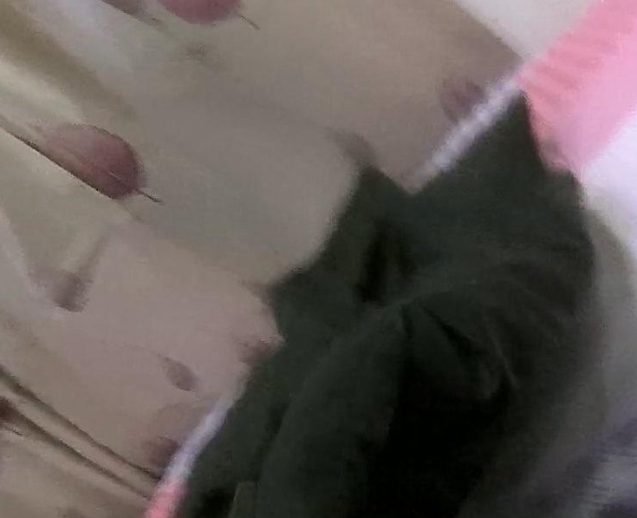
Input: Which one is deeper in the image, pixel (194, 402) or pixel (162, 173)?
(1) pixel (162, 173)
(2) pixel (194, 402)
Output: 2
Input: Distance of pixel (109, 253) from the lens?
(1) 97.5 centimeters
(2) 58.0 centimeters
Output: 1
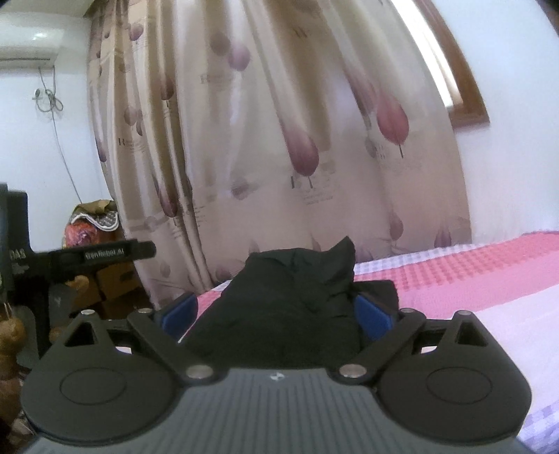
Input: Which one is deeper in the image, pixel (360, 218) or pixel (91, 288)?
(1) pixel (91, 288)
(2) pixel (360, 218)
Output: 1
Input: Distance of pixel (475, 279) from the lens?
(1) 88.2 centimeters
(2) 42.2 centimeters
Output: 2
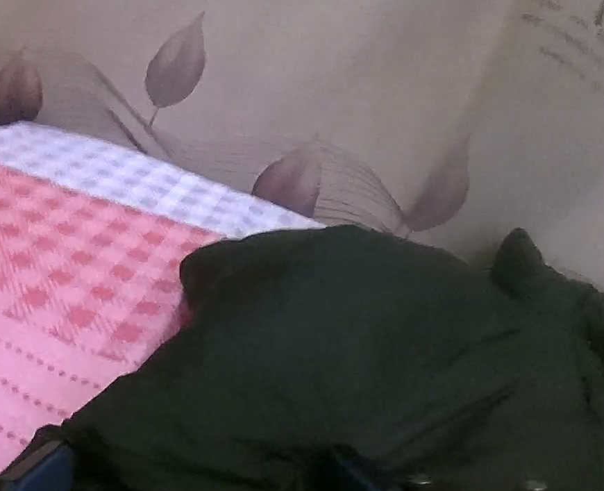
Input: Which one is deeper in the image, pixel (108, 286) or pixel (221, 82)?
(1) pixel (108, 286)
(2) pixel (221, 82)
Output: 2
Input: Distance of pixel (366, 191) from the lens?
(1) 45.3 centimeters
(2) 89.3 centimeters
Output: 1
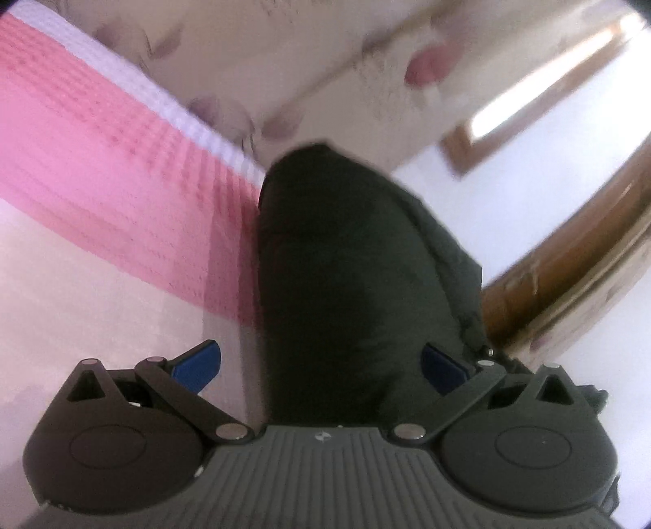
Input: Which one is deeper in the image, pixel (254, 306) or pixel (274, 132)?
(1) pixel (274, 132)
(2) pixel (254, 306)
Output: 1
Input: Distance of pixel (212, 133) from the lens?
(1) 24.2 centimeters
(2) 45.8 centimeters
Output: 2
